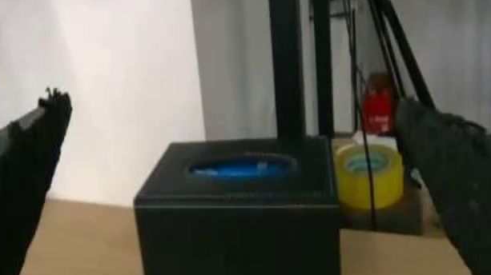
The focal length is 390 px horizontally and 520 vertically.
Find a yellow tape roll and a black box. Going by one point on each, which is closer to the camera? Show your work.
Yellow tape roll: at (352, 173), depth ≈ 73.0 cm
Black box: at (223, 241), depth ≈ 38.3 cm
Comparison: 38.3 < 73.0
Closer to the camera: black box
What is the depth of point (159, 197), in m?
0.395
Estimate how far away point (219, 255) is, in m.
0.388
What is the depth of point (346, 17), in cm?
151.6
